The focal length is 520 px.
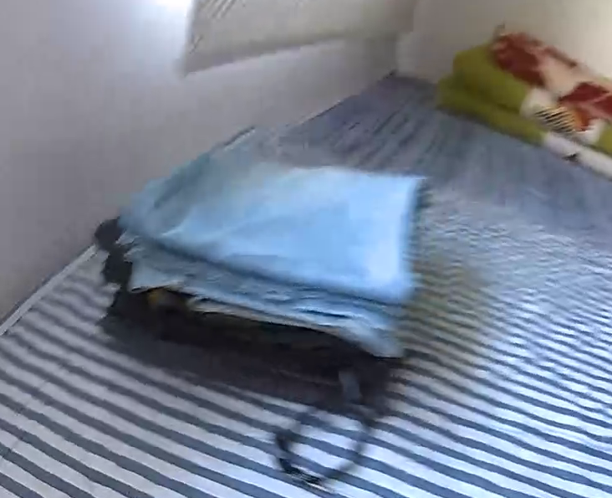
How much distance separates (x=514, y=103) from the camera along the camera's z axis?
1.437 meters

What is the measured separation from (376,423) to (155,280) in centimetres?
22.2

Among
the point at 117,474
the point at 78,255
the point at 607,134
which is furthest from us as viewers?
the point at 607,134

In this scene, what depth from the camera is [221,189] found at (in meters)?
0.495

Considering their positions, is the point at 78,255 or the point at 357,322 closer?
the point at 357,322

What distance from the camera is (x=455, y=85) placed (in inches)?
60.44

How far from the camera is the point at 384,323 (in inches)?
15.37

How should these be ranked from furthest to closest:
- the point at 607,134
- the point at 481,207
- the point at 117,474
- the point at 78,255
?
the point at 607,134
the point at 481,207
the point at 78,255
the point at 117,474

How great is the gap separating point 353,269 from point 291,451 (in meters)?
0.151

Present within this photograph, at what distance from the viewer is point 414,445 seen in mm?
406

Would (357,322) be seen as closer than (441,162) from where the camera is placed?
Yes

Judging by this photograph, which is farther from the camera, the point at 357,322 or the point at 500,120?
the point at 500,120

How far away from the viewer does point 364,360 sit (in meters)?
0.399

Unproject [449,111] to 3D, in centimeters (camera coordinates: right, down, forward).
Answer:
(44.2, -45.0, 155.5)

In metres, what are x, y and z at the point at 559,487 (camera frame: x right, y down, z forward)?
(0.228, 0.201, 0.381)

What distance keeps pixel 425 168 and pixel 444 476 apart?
2.504 ft

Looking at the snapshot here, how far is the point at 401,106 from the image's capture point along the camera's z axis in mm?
1503

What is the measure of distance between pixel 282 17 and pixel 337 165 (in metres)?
0.302

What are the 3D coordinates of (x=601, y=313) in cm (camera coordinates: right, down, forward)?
(42.6, 7.3, 65.3)

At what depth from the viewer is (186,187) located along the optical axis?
0.468m

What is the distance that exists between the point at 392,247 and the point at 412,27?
1.691 m

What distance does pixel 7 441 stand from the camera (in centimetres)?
34.6

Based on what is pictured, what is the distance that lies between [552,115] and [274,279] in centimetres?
132.8
